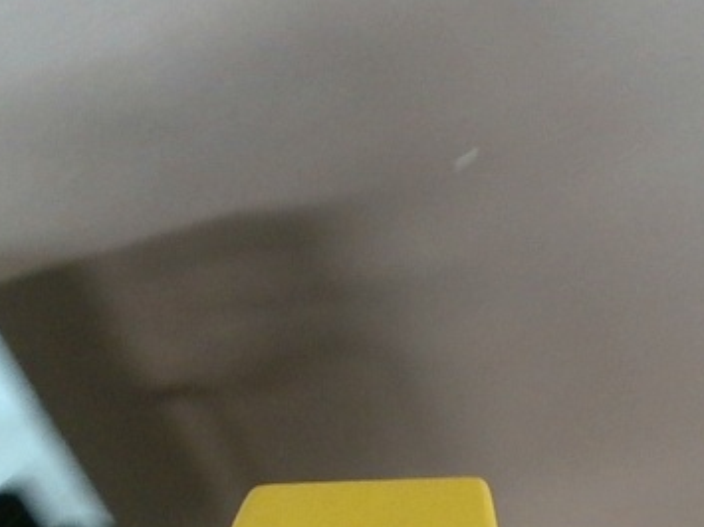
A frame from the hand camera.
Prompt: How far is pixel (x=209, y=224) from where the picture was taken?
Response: Roughly 385 mm from the viewpoint.

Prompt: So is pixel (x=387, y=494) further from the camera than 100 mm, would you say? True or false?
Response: true

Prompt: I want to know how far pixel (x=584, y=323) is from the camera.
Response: Its depth is about 359 mm.

